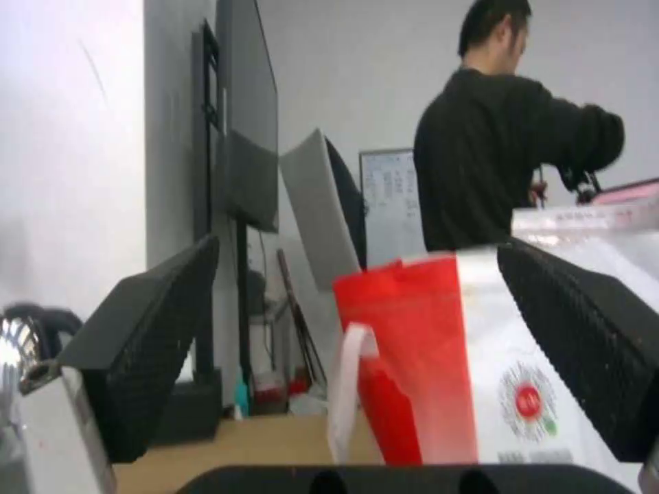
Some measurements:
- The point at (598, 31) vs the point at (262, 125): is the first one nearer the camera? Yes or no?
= No.
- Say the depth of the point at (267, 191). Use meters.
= 1.26
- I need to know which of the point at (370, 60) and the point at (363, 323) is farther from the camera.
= point at (370, 60)
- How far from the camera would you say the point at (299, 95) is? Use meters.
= 2.80
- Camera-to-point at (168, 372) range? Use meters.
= 0.09
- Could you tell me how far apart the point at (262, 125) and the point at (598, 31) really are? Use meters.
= 2.85
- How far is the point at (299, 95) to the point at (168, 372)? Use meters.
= 2.89
